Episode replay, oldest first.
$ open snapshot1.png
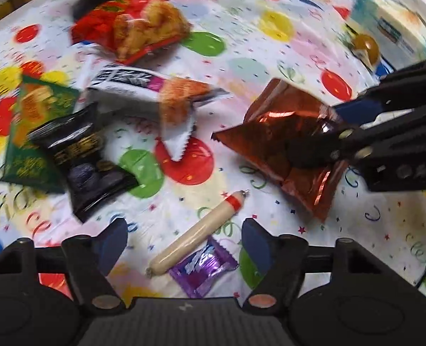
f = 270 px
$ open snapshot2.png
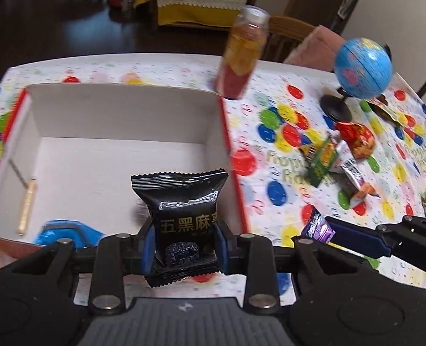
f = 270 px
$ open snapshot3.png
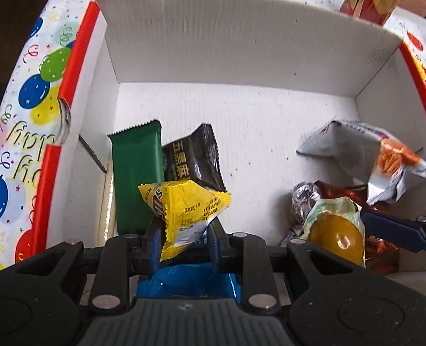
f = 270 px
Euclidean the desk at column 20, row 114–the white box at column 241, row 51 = 9.1 in.
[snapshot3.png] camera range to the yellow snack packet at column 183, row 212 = 5.0 in.
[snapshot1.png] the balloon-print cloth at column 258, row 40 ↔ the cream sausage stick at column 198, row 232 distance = 8.6 in.
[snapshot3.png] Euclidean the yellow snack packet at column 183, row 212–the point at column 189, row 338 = 3.1 in.
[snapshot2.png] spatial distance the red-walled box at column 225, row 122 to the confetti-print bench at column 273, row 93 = 11.2 in.
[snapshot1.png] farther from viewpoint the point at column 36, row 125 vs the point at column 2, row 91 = The point at column 2, row 91.
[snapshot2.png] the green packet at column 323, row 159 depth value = 17.0 in.
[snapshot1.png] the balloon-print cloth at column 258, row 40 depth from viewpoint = 10.6 in.
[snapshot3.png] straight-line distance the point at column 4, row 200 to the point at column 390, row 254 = 13.6 in.
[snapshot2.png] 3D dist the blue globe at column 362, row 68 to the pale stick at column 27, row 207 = 24.6 in.
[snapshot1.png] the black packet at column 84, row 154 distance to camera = 6.2 in.
